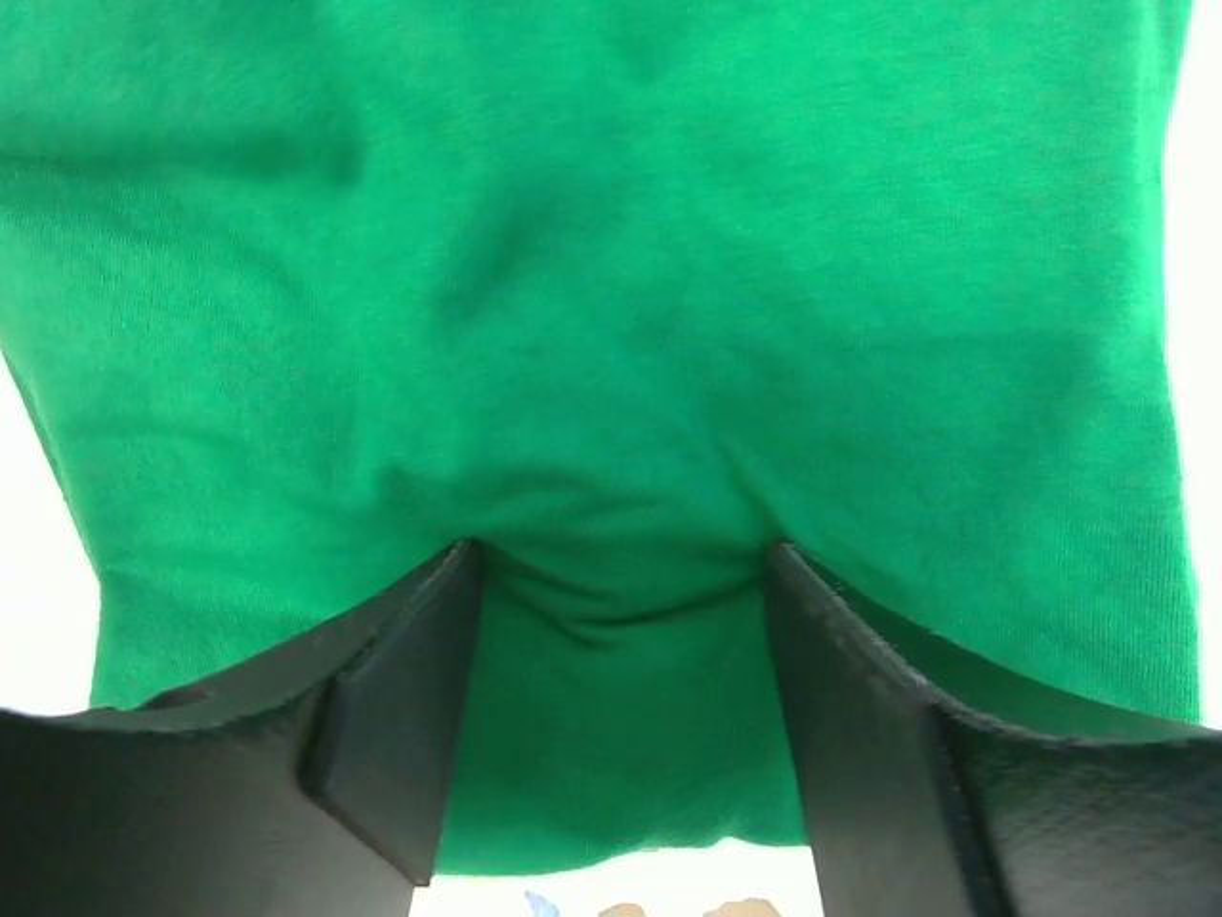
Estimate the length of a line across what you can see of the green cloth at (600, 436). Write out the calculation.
Physical span: about 20.6 cm
Opposite edges: (42, 436), (1175, 436)
Span in pixels = 1175 - 42 = 1133 px
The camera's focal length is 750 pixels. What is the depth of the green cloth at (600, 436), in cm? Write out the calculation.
Distance = focal length * physical span / span in pixels = 750 * 20.6 / 1133 = 13.6 cm
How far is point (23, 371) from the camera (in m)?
0.138
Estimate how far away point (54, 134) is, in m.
0.125
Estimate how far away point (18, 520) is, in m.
0.168
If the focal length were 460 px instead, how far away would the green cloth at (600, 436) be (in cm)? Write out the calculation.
Distance = focal length * physical span / span in pixels = 460 * 20.6 / 1133 = 8.4 cm
